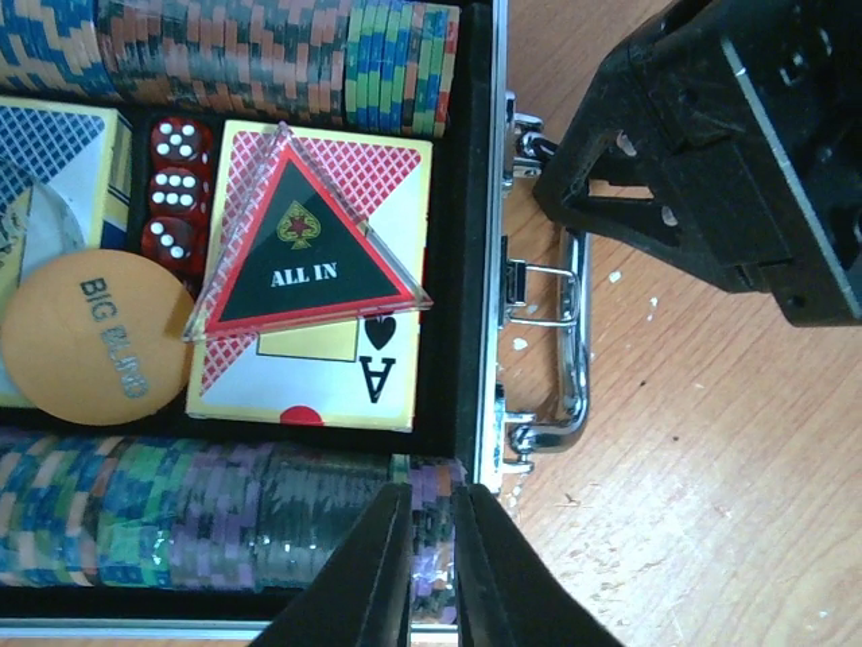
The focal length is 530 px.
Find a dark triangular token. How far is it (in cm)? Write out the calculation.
Position in the image: (306, 266)
Opposite edges: (221, 332), (353, 221)
Size in the image = √((353 - 221)² + (332 - 221)²) = 172 px
True size ≈ 4.9 cm
Distance = focal length · true size / size in the image = 530 · 4.9 / 172 = 15.1 cm
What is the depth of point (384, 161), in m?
0.164
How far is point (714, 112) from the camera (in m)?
0.089
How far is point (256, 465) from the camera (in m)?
0.142
